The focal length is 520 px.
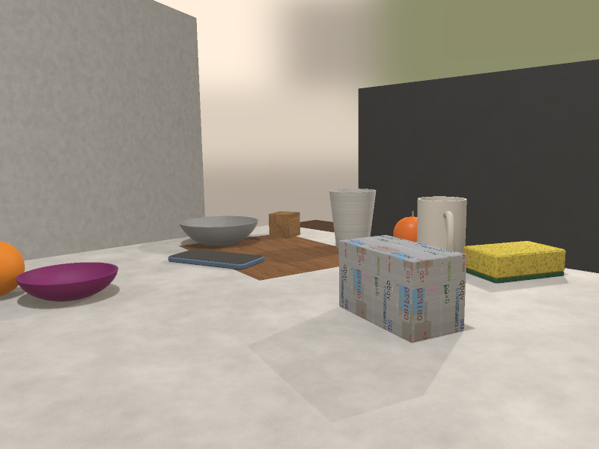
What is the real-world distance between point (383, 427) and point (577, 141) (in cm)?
86.6

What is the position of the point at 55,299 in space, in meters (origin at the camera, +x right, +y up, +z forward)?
(-0.286, -0.088, 0.603)

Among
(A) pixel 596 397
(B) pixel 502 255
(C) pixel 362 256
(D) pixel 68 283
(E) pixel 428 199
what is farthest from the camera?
(E) pixel 428 199

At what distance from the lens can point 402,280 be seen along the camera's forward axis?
47.6cm

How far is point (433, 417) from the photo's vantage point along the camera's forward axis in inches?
13.52

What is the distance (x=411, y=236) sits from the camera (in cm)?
84.5

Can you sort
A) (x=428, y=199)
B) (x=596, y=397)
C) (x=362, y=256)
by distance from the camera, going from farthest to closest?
(x=428, y=199) → (x=362, y=256) → (x=596, y=397)

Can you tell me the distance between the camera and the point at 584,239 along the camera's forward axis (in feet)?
3.29

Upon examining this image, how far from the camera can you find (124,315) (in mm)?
564

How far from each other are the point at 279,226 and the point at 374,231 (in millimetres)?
438

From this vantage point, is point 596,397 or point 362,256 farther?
point 362,256

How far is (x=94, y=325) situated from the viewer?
53.4cm

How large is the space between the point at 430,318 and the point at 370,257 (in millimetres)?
84

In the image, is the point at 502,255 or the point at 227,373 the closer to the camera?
the point at 227,373

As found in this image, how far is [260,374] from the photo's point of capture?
0.41 meters

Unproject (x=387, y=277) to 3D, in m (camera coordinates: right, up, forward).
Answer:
(0.085, -0.051, 0.497)

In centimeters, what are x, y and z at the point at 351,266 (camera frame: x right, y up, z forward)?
(5.6, -4.5, 55.3)

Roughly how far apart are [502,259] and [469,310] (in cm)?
13.8

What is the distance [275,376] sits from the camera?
1.341 feet

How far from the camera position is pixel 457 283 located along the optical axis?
0.49 metres

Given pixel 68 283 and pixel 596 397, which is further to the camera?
pixel 68 283

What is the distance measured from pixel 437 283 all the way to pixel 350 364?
0.384ft

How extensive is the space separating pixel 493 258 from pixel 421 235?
120 mm
